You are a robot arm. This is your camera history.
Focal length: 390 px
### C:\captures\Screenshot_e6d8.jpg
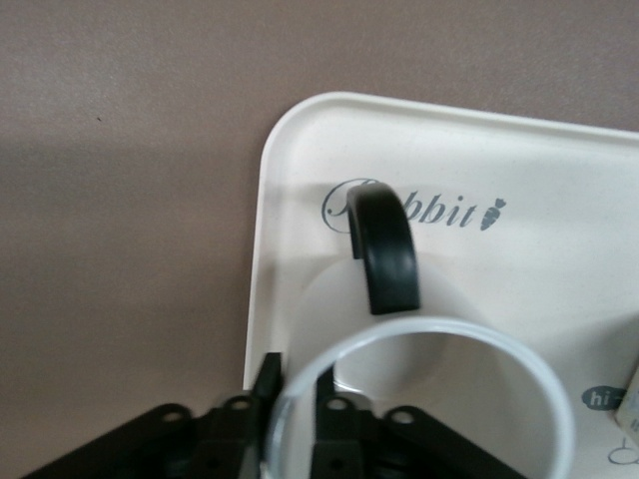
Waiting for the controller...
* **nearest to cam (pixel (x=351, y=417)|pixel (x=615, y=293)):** pixel (x=351, y=417)
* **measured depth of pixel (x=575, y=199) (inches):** 7.3
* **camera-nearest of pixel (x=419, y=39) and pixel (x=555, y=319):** pixel (x=419, y=39)
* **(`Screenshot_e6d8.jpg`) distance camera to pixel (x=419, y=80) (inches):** 6.8
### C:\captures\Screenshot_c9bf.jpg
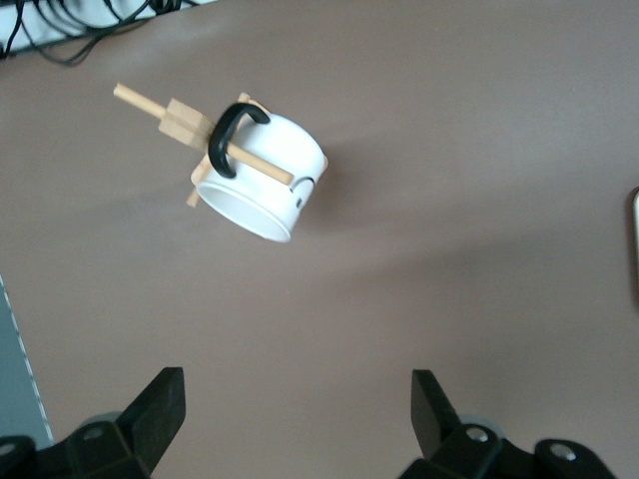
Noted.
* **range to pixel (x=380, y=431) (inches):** 25.4
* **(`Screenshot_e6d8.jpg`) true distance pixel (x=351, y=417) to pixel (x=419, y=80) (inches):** 5.6
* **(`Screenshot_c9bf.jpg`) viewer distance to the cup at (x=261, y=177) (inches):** 12.5
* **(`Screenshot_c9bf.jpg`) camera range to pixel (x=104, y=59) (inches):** 23.7
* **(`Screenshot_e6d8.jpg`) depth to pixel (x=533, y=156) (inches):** 7.0
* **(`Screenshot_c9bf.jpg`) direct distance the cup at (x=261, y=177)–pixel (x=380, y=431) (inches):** 20.3
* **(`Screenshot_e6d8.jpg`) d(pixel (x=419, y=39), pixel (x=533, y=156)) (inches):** 2.9
